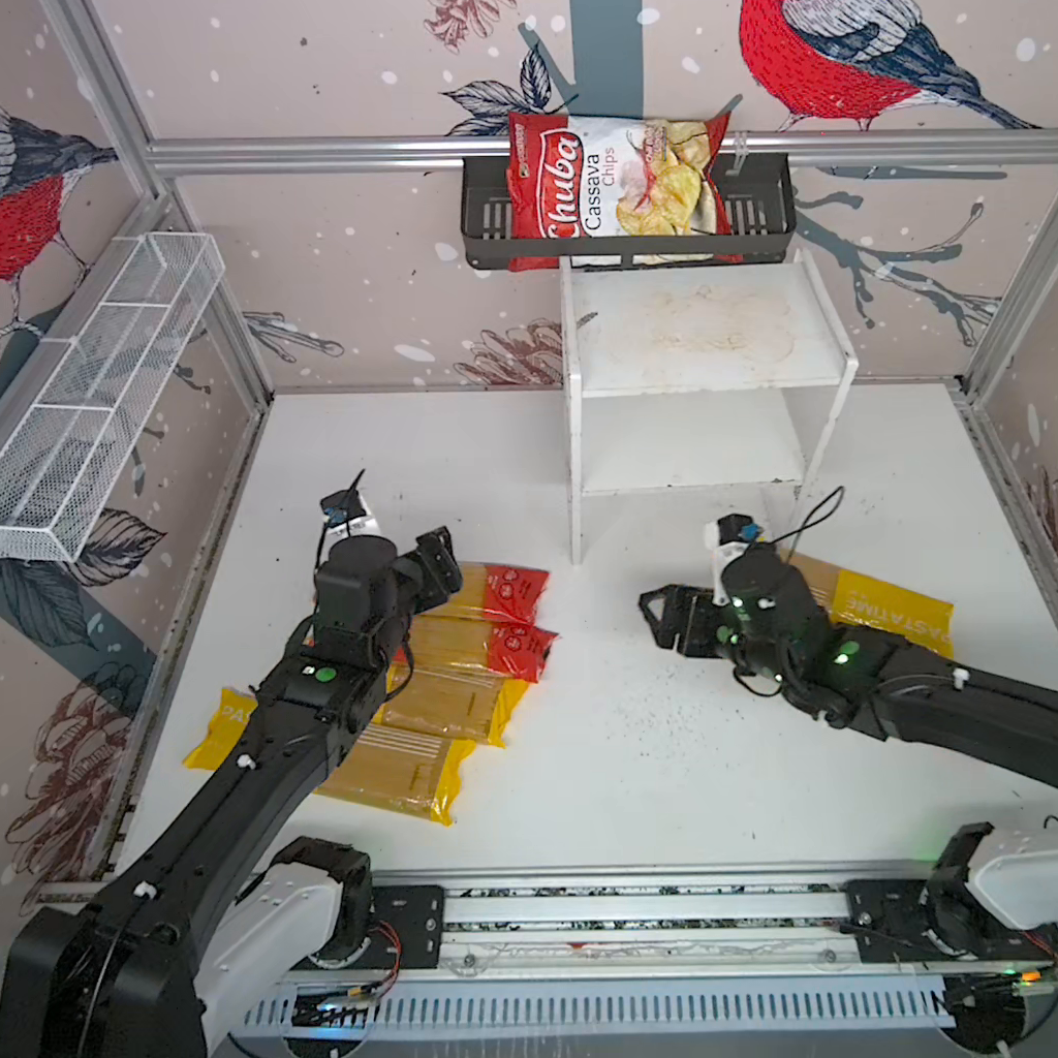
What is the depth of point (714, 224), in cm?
89.3
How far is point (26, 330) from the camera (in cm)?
77.8
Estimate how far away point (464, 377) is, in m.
1.266
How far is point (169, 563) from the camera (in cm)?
102.5
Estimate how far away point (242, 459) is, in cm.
121.0
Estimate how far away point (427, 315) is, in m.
1.186
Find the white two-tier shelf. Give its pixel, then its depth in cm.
(723, 380), 78.2 cm
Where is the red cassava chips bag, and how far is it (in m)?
(569, 175), 0.881 m
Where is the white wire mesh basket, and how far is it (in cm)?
(104, 379), 81.7 cm
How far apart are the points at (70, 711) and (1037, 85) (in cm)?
133.2
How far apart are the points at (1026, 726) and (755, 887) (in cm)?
40.4
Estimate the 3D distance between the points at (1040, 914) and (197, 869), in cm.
62.1
